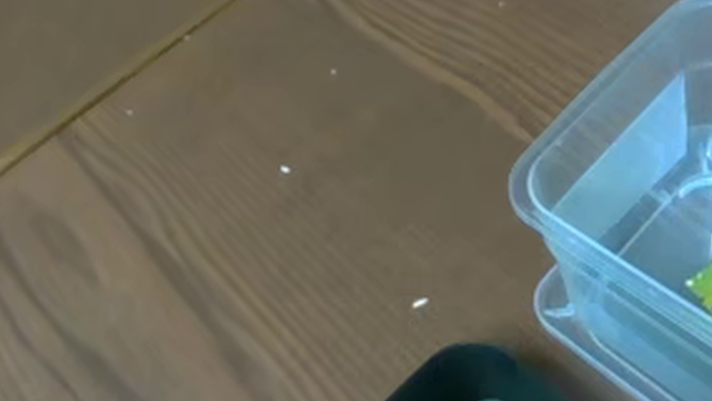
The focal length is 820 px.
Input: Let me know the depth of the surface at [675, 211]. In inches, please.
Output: around 15.1 inches
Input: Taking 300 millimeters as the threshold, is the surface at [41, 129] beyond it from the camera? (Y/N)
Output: Y
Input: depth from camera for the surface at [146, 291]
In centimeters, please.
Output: around 47.1 centimeters
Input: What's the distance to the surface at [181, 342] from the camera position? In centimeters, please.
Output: around 44.2 centimeters
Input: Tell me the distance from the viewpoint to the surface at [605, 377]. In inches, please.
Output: around 13.8 inches
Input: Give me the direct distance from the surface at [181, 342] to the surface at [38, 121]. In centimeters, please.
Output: around 22.3 centimeters
